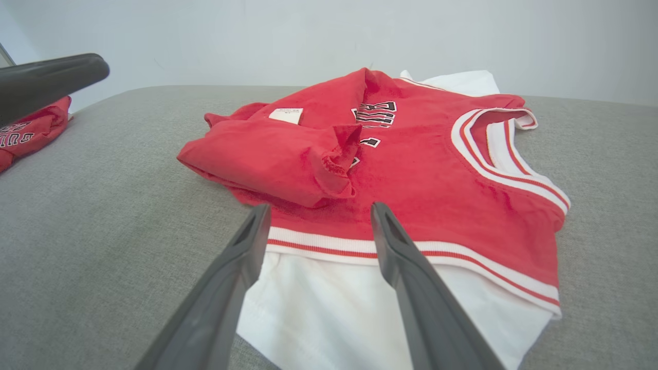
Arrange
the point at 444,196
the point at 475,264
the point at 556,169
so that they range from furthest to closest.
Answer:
the point at 556,169 > the point at 444,196 > the point at 475,264

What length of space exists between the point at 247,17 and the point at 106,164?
0.46 meters

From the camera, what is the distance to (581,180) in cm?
19.0

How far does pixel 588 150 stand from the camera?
21.8 centimetres

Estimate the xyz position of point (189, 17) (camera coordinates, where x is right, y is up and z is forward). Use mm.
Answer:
(-334, 449, 577)

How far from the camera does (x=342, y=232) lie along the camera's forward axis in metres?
0.17

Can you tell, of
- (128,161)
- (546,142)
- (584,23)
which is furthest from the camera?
(584,23)

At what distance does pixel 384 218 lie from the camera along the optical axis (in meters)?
0.10

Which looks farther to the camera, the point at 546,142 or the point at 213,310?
the point at 546,142

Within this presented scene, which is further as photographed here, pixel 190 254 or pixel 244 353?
pixel 190 254

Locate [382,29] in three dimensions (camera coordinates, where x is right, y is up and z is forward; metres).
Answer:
(0.102, 0.343, 0.481)

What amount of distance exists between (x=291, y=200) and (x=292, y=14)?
0.53 meters

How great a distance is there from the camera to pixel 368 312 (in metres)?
0.14

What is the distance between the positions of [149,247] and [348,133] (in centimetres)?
17.7

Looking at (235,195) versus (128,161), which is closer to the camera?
(235,195)

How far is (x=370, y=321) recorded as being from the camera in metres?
0.13

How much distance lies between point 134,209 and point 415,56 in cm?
53.0

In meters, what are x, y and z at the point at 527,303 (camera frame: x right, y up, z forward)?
(0.099, -0.049, 0.122)

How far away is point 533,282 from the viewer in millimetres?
128

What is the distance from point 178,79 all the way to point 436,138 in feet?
2.50

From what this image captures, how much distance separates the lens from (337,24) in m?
0.50

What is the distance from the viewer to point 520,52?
0.43 m

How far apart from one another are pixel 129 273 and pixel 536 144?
1.181 ft
